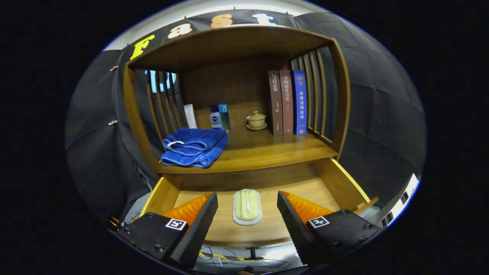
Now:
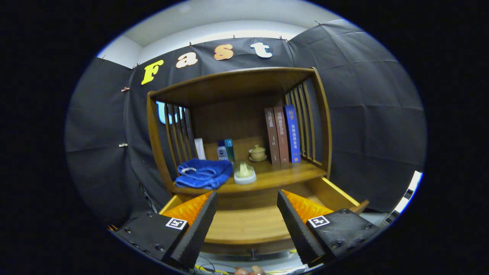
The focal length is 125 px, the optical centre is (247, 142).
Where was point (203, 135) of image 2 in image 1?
[194, 100]
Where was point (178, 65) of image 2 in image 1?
[170, 36]
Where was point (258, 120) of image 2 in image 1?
[259, 84]
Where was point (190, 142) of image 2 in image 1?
[179, 110]
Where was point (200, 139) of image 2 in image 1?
[190, 106]
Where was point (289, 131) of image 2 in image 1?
[296, 98]
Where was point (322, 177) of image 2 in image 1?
[332, 158]
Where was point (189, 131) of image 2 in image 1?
[178, 98]
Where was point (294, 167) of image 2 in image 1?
[298, 141]
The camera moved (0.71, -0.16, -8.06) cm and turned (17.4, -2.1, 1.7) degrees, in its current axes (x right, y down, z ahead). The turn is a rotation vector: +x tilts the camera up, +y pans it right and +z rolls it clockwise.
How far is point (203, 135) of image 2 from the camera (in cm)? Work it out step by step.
In image 1: (194, 100)
Lens distortion: too large to triangulate
Depth by eye ≈ 66.1 cm
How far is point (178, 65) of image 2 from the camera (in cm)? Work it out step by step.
In image 1: (170, 36)
Lens distortion: too large to triangulate
Depth by eye ≈ 87.9 cm
